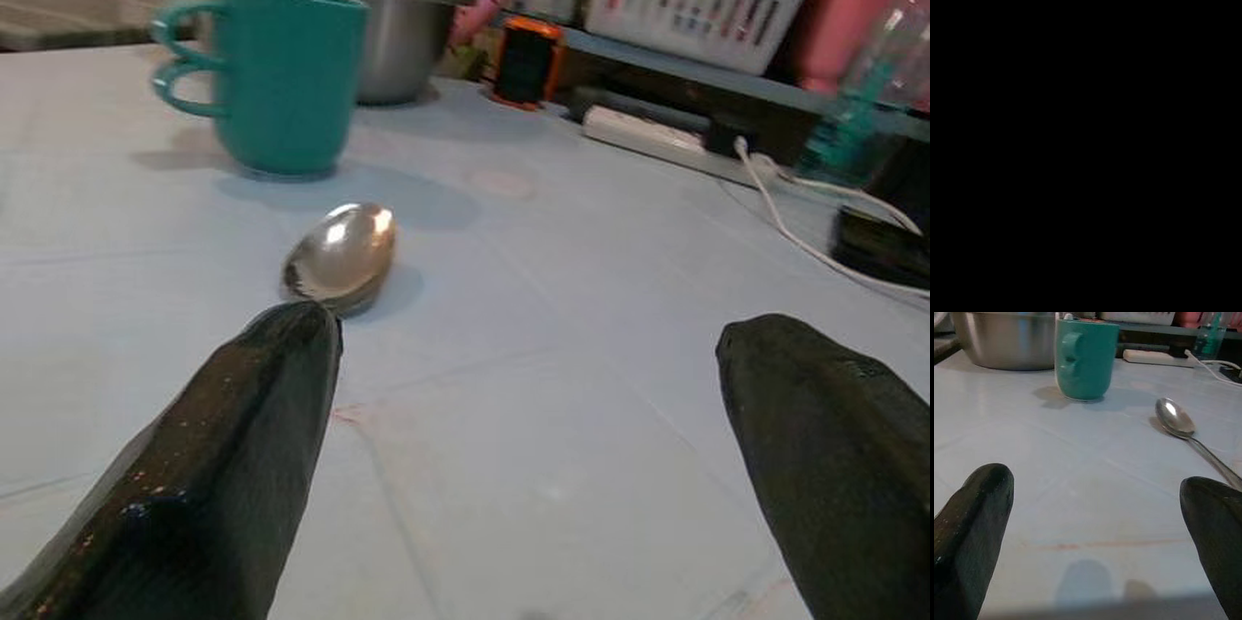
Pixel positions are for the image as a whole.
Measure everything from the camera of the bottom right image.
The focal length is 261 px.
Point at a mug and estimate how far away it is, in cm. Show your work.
Location: (1085, 358)
Edges: (1055, 354), (1112, 364)
Apparent size = sqrt((1112 - 1055)^2 + (364 - 354)^2) = 58 px
Physical size: about 7.4 cm
Distance = focal length * physical size / apparent size = 261 * 7.4 / 58 = 33.3 cm
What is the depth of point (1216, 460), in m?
0.237
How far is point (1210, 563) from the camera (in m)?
0.080
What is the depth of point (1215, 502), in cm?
7.8
